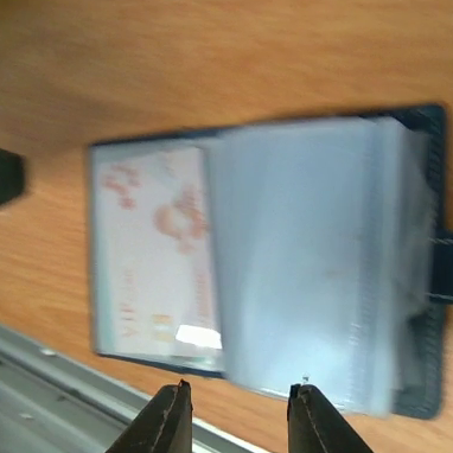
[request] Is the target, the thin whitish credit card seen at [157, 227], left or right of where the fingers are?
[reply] Left
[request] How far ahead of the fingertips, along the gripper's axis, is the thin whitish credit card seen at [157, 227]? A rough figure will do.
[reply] Around 11 centimetres
